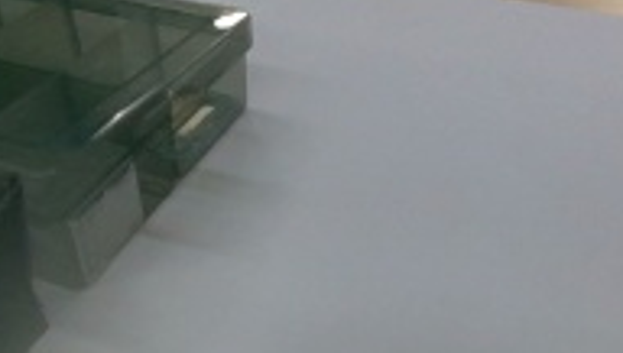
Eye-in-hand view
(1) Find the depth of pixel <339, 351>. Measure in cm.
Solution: about 21.5 centimetres
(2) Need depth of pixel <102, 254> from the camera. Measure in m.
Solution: about 0.238 metres
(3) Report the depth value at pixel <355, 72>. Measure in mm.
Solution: about 348 millimetres
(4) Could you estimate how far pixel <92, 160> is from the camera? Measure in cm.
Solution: about 22.1 centimetres
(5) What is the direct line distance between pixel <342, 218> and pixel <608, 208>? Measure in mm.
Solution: about 100 millimetres
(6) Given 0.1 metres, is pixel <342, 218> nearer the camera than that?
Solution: no
